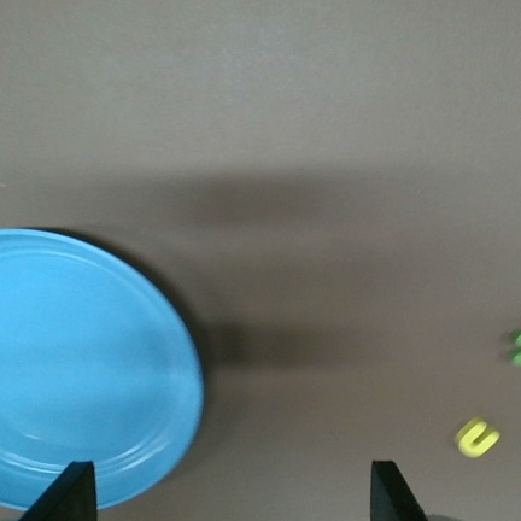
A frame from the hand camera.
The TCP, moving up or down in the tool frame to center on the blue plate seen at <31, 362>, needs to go 0.6 centimetres up.
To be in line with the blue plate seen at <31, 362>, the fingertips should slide 14.1 centimetres left.
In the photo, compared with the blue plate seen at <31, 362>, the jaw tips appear lower.
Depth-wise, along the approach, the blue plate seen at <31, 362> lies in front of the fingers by 13.9 centimetres.
